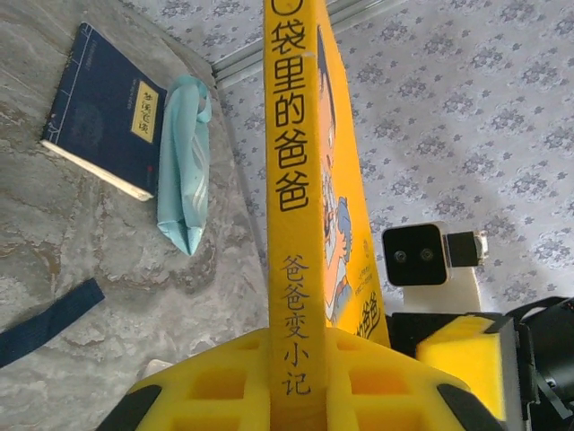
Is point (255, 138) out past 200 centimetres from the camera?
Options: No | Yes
No
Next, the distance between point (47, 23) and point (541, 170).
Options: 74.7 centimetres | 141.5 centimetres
74.7 centimetres
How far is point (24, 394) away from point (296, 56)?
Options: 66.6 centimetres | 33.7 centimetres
33.7 centimetres
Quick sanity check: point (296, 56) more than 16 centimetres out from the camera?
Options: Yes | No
No
